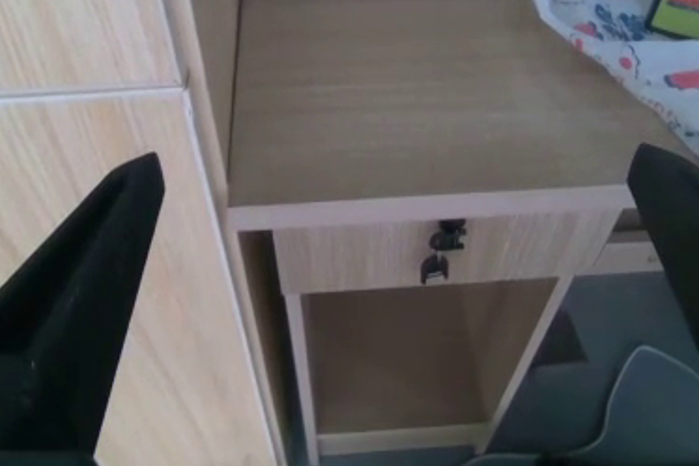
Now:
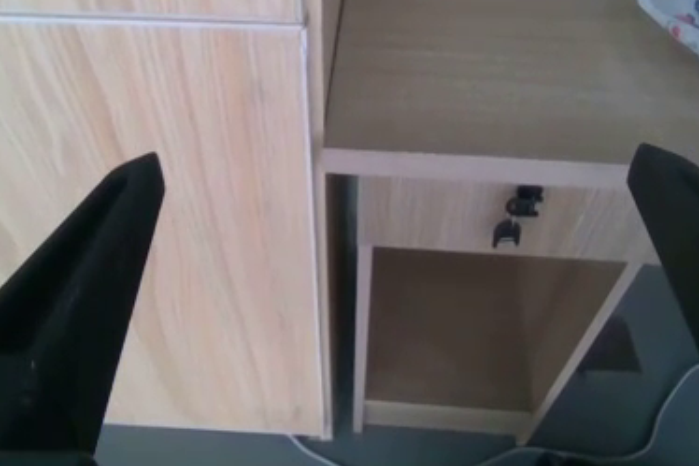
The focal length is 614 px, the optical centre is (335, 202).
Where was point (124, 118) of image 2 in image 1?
[0, 202]
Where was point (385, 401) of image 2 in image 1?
[339, 433]
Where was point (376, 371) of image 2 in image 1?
[325, 406]
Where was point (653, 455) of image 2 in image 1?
[607, 443]
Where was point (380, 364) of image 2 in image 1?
[329, 394]
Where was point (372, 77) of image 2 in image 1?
[276, 120]
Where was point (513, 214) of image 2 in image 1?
[438, 249]
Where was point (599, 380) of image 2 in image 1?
[546, 377]
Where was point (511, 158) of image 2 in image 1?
[428, 194]
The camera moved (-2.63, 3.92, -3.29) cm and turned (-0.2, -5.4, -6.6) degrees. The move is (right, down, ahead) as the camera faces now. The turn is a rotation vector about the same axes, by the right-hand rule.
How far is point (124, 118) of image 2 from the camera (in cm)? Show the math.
Match in image 1: (0, 202)
Lens distortion: small
Corrected for the turn = (0, 202) rotated by (0.2, 5.4, 6.6) degrees = (74, 166)
Shift in x = 74 - 124 = -50 px
Pixels from centre = 74 - 335 = -261 px
Depth = (focal length * move right - pixels from centre * move ahead) / shift = (614 * (-2.63) - (-261) * (-3.29)) / (-50) = (-1614.82 - 858.69) / (-50) = -2473.51 / (-50) = 49.5 cm
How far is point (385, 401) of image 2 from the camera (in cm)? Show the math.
Match in image 1: (339, 433)
Lens distortion: small
Corrected for the turn = (339, 433) rotated by (0.2, 5.4, 6.6) degrees = (370, 434)
Shift in y = 434 - 401 = 33 px
Pixels from centre = 434 - 202 = 232 px
Depth = (focal length * move down - pixels from centre * move ahead) / shift = (614 * 3.92 - 232 * (-3.29)) / 33 = (2406.88 - (-763.28)) / 33 = 3170.16 / 33 = 96.1 cm
